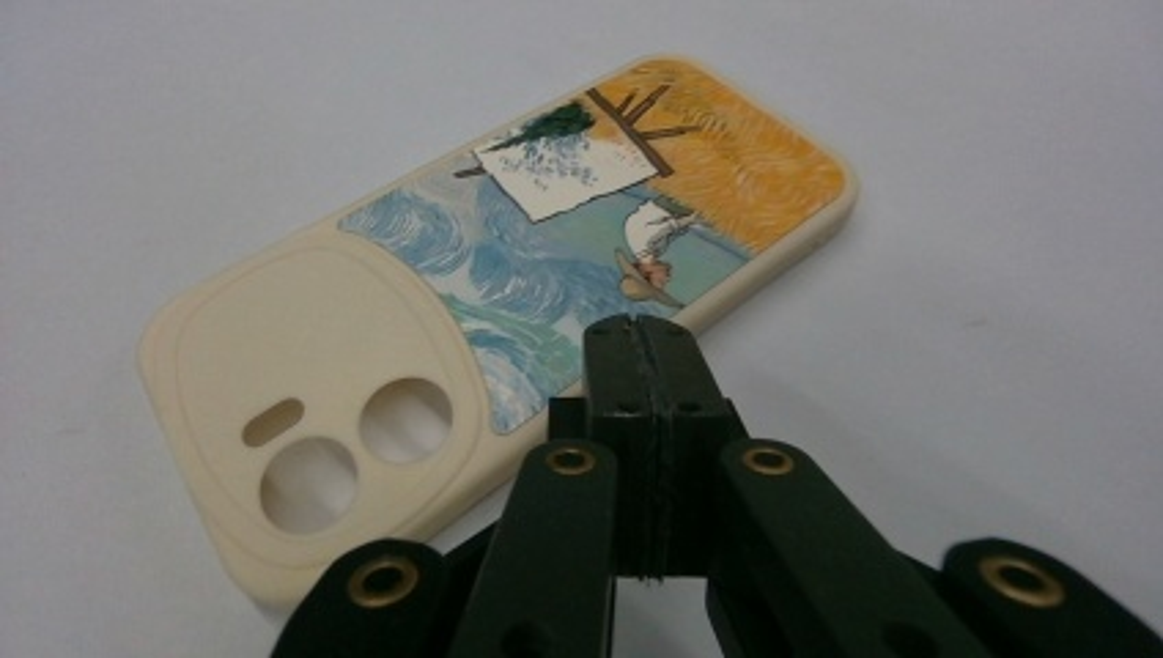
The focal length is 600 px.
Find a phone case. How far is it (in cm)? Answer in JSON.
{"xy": [357, 366], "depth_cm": 12.8}
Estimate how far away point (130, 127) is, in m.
0.188
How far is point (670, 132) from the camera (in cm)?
16.3
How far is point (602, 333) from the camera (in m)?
0.107
